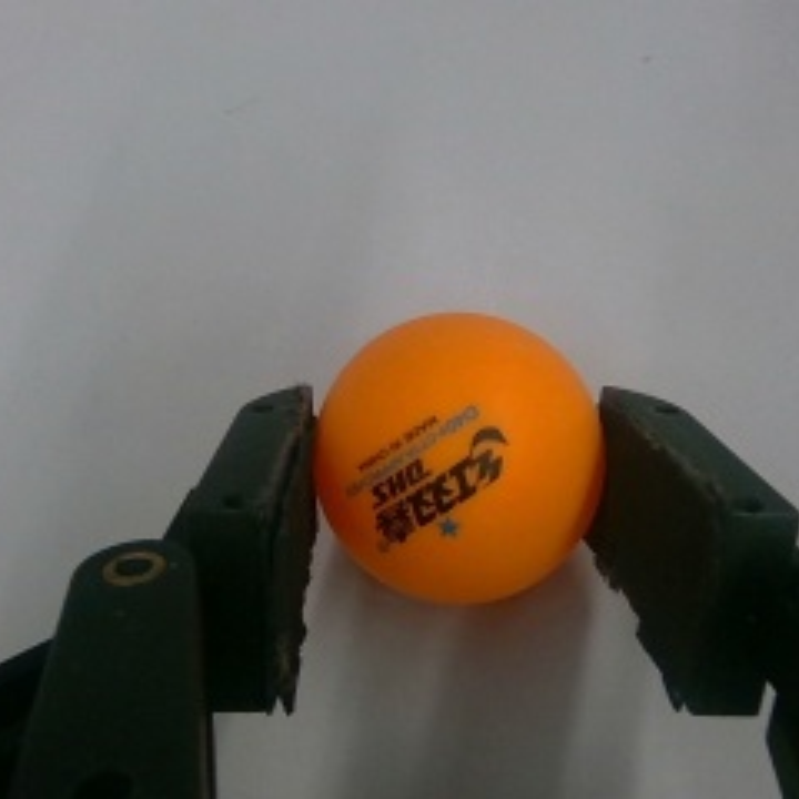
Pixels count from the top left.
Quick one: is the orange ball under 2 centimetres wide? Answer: nope
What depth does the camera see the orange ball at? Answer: 7.6 centimetres
